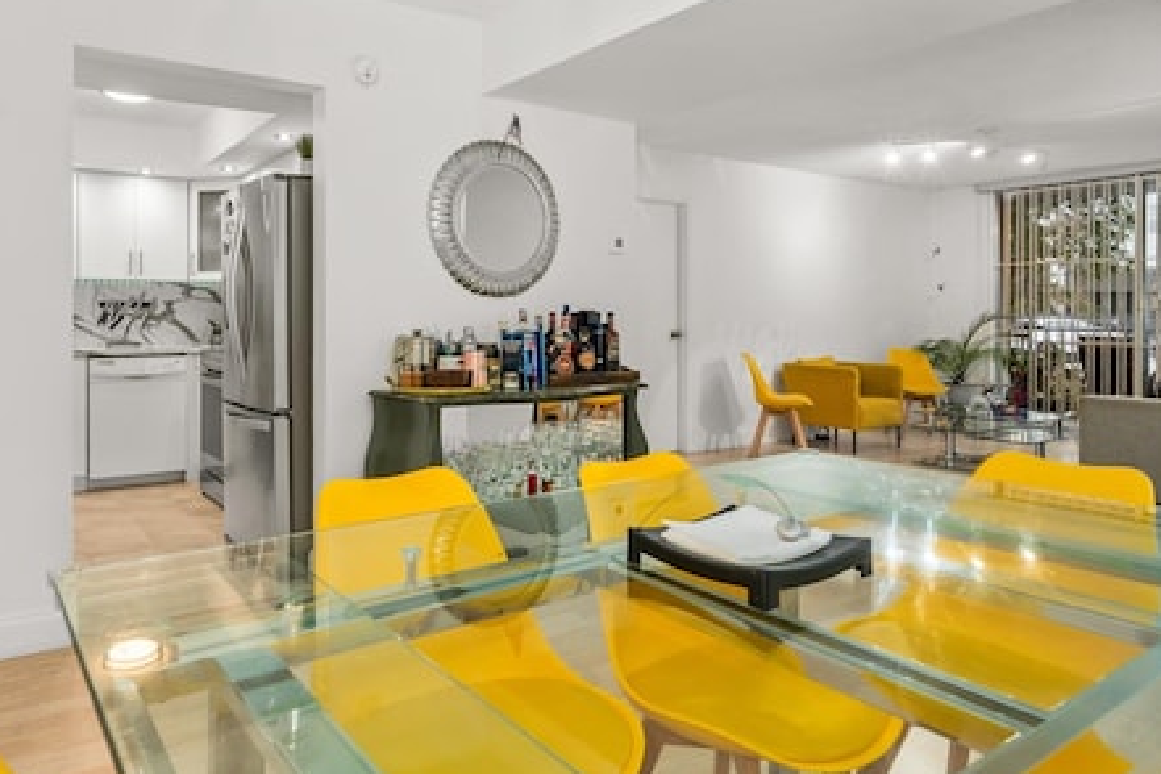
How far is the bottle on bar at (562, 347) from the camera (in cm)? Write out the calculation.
Edge pixels: (568, 306), (563, 380)
Physical size ≈ 34.2 cm
Size in the image = √((568 − 563)² + (380 − 306)²) = 74 px
Focal length ≈ 820 px
Depth = focal length × physical size / size in the image = 820 × 34.2 / 74 = 379.0 cm
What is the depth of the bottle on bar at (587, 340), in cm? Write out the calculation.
Edge pixels: (587, 309), (587, 371)
Physical size ≈ 28.9 cm
Size in the image = 371 − 309 = 62 px
Depth = focal length × physical size / size in the image = 820 × 28.9 / 62 = 382.2 cm
